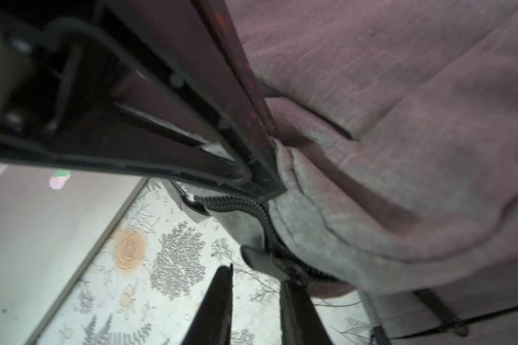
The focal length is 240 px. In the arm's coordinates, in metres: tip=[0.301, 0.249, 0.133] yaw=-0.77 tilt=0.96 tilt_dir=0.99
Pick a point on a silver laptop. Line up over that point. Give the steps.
Silver laptop: pixel (27, 241)
Where the gripper would land: (293, 280)
Error right in the image ≈ -0.306 m
Error up in the image ≈ 0.035 m
Image right, in the arm's axes = (cos(yaw), sin(yaw)) = (cos(-0.77), sin(-0.77)) = (0.718, -0.696)
Image up, in the arm's axes = (-sin(yaw), cos(yaw)) = (0.696, 0.718)
Move = error right · image right + error up · image up = -0.306 · (0.718, -0.696) + 0.035 · (0.696, 0.718) = (-0.195, 0.238) m
Target = tip + move = (0.301, 0.249) + (-0.195, 0.238) = (0.106, 0.487) m
Distance to move = √((-0.195)² + 0.238²) = 0.308 m
Lined up already (within 0.02 m)? 0.308 ≥ 0.02, so no
